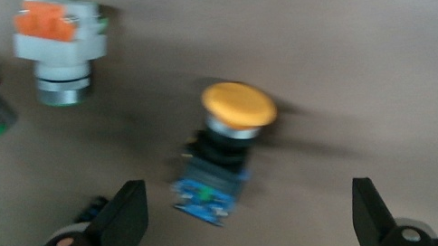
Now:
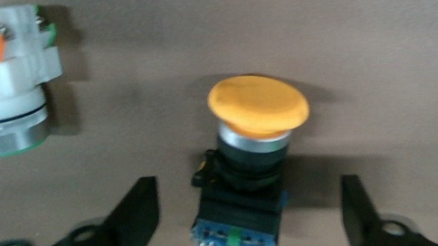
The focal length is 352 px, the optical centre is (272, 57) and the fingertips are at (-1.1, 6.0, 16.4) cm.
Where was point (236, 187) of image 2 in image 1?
[212, 159]
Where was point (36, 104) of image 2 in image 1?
[84, 74]
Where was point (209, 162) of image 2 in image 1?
[196, 138]
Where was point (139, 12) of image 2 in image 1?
[169, 23]
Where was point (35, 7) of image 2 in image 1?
[98, 6]
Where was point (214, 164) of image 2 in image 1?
[199, 140]
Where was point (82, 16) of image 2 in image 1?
[128, 17]
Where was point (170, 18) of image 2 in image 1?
[191, 31]
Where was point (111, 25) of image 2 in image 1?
[148, 28]
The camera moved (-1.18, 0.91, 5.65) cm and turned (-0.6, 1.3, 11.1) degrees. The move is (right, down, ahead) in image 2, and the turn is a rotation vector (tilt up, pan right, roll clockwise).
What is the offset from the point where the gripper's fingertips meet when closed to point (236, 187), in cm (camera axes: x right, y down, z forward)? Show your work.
Same point in image 1: (212, 159)
Lens distortion: small, but the shift is too small to rely on once the turn is undone
Estimated depth ≈ 14.0 cm
Right of the camera = (x − centre x) × depth ÷ focal length = (236 − 272) × 14.0 ÷ 352 = -1.4 cm
Down from the camera = (y − centre y) × depth ÷ focal length = (187 − 57) × 14.0 ÷ 352 = 5.2 cm
Offset = (right, down, depth) − fingertips = (-1.4, 5.2, 14.0) − (-1.1, 6.0, 16.4) = (-0.3, -0.8, -2.4) cm
Between the fingers? maybe
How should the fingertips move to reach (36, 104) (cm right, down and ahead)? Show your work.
Same point in image 1: (84, 74)
Lens distortion: small
Corrected for the turn = (84, 74) rotated by (0.6, -1.3, -11.1) degrees = (80, 108)
Shift in x = 80 − 36 = 44 px
Pixels from centre = 80 − 272 = -192 px
Depth = (focal length × move right − pixels from centre × move ahead) ÷ shift = (352 × (-1.18) − (-192) × 5.65) ÷ 44 = (-415.36 − (-1084.8)) ÷ 44 = 669.44 ÷ 44 = 15.2 cm
Right of the camera ≈ -10.4 cm
Down from the camera ≈ 2.0 cm
Offset = (right, down, depth) − fingertips = (-10.4, 2.0, 15.2) − (-1.1, 6.0, 16.4) = (-9.3, -4.0, -1.2) cm
Between the fingers? no
